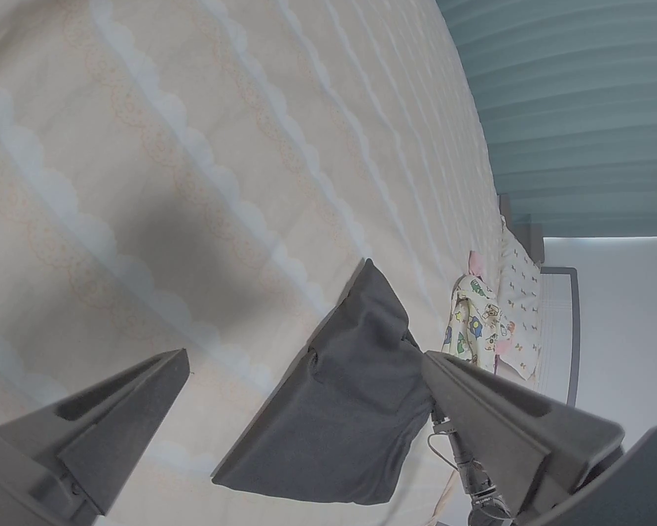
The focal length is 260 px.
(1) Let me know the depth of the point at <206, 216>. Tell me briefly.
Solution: Around 14.0 cm.
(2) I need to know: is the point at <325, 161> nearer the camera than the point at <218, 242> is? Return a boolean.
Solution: false
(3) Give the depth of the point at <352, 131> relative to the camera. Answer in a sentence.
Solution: The depth is 23.9 cm.
